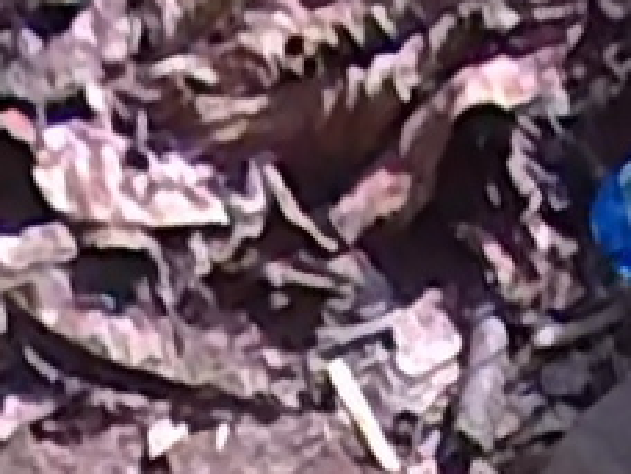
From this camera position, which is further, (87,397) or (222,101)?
(222,101)

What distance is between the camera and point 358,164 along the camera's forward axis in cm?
87.7

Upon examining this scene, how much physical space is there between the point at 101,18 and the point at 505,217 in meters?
0.271

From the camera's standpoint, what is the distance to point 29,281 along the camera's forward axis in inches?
33.08

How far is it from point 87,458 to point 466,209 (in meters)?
0.237

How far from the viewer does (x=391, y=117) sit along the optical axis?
0.885 meters

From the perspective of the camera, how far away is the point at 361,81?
89.2cm

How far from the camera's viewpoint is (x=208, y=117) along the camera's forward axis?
0.901 metres

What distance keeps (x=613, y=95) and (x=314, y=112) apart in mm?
161

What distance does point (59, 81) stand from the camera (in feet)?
2.999

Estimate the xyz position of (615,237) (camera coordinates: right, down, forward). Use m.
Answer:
(0.150, 0.000, 0.853)

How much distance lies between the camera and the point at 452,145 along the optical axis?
2.812 feet

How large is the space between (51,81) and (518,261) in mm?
272

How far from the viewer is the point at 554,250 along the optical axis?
2.781ft

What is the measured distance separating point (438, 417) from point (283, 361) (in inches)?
3.07

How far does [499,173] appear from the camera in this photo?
2.899 feet

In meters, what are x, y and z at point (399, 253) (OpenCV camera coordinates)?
(0.042, 0.008, 0.856)

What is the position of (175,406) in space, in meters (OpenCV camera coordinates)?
(-0.064, 0.078, 0.780)

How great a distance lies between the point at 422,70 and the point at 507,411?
201mm
